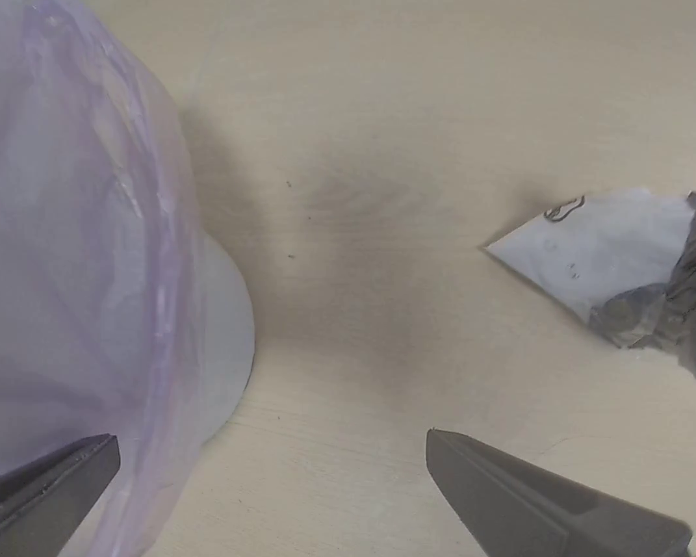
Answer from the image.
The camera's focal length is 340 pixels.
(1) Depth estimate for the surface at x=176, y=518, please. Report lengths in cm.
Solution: 19.5
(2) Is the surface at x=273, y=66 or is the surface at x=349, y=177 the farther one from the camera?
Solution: surface at x=273, y=66
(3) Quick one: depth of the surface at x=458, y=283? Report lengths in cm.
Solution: 21.6
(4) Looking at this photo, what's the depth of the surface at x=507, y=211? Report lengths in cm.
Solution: 22.2
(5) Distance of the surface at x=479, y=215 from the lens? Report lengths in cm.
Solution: 22.4
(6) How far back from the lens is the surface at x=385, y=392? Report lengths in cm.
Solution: 20.6
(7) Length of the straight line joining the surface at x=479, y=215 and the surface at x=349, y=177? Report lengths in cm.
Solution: 9.4
